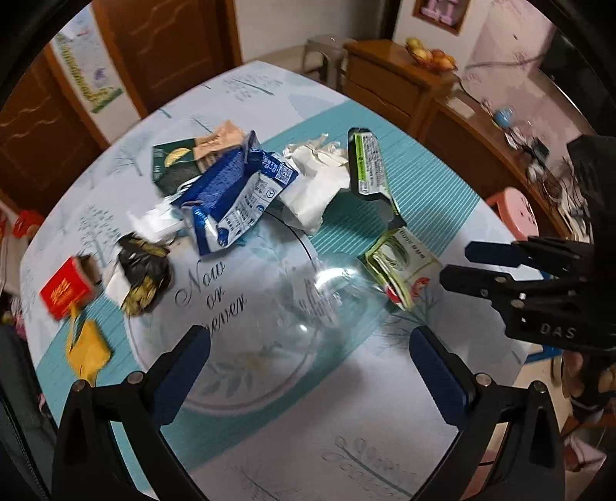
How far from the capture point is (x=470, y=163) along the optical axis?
90.9 centimetres

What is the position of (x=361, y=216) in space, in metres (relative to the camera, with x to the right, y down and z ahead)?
(0.052, -0.043, 0.222)

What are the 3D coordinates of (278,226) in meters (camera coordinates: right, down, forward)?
(-0.026, -0.032, 0.217)

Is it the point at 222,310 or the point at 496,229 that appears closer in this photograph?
the point at 222,310

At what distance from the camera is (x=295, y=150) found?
0.18 m

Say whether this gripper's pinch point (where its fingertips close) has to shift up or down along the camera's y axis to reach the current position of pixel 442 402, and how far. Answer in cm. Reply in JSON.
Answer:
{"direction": "down", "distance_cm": 1.9}

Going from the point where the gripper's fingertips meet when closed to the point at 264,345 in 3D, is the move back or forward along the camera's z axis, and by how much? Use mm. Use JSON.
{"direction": "forward", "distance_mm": 51}

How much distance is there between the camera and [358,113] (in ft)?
0.91

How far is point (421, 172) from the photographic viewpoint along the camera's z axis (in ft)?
0.80

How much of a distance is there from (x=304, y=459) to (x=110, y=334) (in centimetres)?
22.3

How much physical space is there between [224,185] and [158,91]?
6.295 ft

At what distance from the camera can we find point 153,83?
110.5 centimetres

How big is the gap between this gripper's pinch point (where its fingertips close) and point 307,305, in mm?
63

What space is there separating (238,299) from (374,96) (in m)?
1.22

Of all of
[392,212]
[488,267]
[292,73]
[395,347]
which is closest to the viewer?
[392,212]

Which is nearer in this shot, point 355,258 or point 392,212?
point 392,212

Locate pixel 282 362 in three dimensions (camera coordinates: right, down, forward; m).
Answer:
(-0.020, 0.081, 0.177)

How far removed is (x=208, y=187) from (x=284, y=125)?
15.7 centimetres

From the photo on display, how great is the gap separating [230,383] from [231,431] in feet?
0.15

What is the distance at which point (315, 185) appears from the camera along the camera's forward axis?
0.15m

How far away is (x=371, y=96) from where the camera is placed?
38.22 inches

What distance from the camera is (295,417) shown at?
162 mm

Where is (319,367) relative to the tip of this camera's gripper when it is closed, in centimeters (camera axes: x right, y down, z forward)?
(1.0, 5.0, 4.6)

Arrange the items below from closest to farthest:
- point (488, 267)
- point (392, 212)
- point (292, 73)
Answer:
1. point (392, 212)
2. point (488, 267)
3. point (292, 73)

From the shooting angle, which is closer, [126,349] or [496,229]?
[126,349]

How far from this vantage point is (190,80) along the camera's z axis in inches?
52.28

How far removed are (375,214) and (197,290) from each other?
0.18 meters
